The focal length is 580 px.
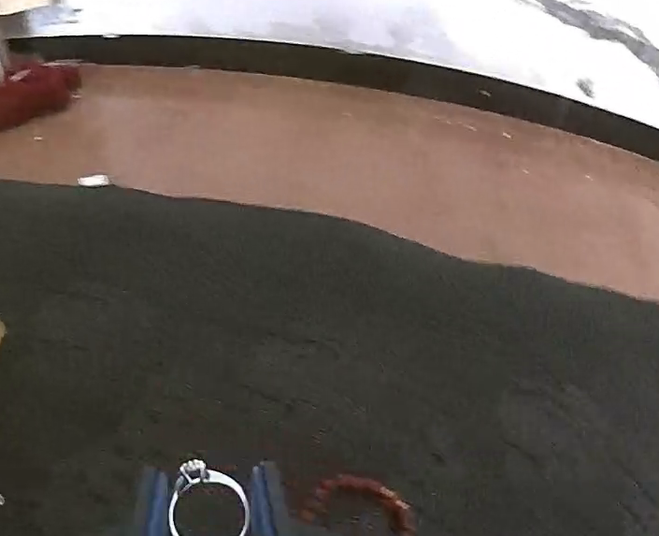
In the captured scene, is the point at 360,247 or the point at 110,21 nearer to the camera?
the point at 360,247

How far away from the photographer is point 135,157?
1268mm

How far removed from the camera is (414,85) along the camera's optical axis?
1520 mm

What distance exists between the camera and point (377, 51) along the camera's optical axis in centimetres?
148.0

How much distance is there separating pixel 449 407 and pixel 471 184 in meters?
1.013

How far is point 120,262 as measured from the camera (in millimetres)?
419

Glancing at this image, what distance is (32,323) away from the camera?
1.214 ft

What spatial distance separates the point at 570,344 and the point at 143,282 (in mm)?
324

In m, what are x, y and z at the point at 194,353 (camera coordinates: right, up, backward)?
(-0.088, -0.056, -0.366)

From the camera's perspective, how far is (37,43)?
1.546m

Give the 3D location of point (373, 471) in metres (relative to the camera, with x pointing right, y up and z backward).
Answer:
(0.029, -0.117, -0.320)

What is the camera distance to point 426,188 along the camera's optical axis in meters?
1.265

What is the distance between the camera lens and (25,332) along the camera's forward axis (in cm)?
36.3

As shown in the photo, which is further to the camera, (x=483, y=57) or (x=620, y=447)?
(x=483, y=57)

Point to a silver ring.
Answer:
(208, 515)

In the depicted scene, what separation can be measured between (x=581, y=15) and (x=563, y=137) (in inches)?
14.00

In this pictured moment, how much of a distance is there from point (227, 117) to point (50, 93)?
48.9 cm

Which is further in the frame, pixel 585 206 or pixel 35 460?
pixel 585 206
